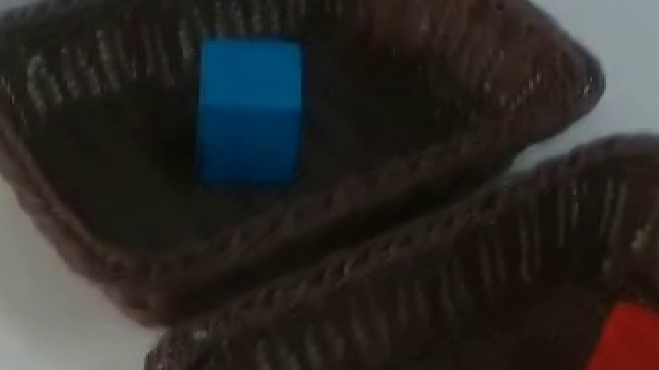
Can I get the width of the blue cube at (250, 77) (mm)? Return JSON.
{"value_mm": 48}
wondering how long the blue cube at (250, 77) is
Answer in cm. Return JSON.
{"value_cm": 6.9}
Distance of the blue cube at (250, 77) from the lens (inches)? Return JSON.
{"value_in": 22.7}
